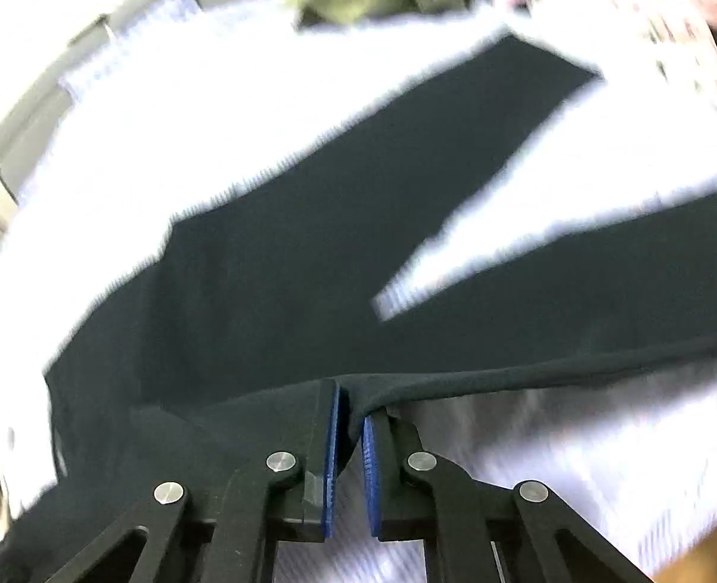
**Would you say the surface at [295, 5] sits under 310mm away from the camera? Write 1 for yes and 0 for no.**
0

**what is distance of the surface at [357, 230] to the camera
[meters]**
It's 0.332m away.

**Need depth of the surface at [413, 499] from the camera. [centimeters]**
Approximately 6.9cm.

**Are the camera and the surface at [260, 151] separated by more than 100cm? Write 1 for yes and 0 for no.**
0

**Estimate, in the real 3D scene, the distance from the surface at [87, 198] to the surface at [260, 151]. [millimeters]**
Straight line: 504mm.

